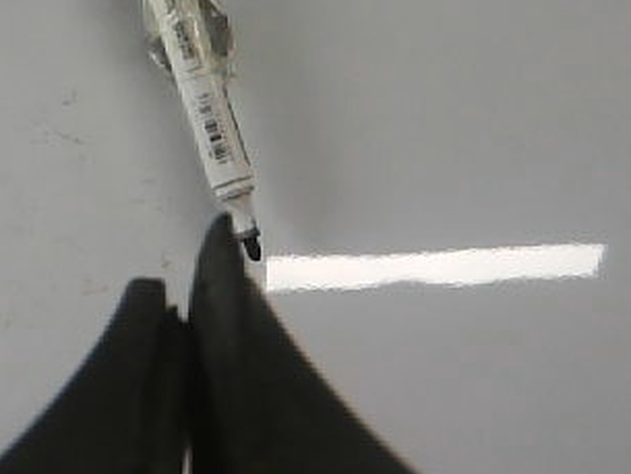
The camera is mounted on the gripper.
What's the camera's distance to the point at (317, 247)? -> 35.1 centimeters.
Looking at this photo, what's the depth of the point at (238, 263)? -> 12.6 centimeters.
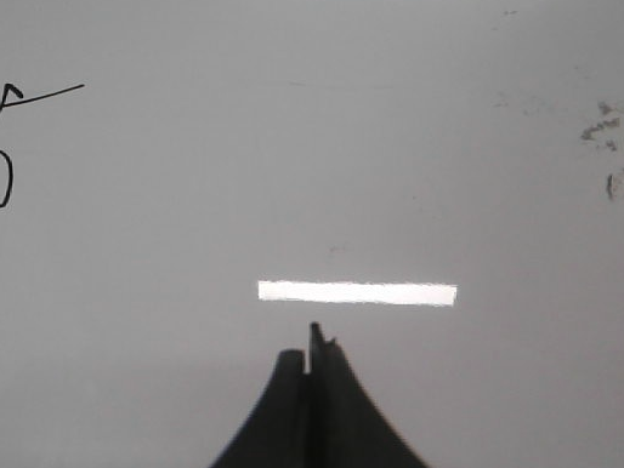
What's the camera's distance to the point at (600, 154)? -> 35.0 centimeters.
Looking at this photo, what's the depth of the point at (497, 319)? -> 33.6 centimeters.
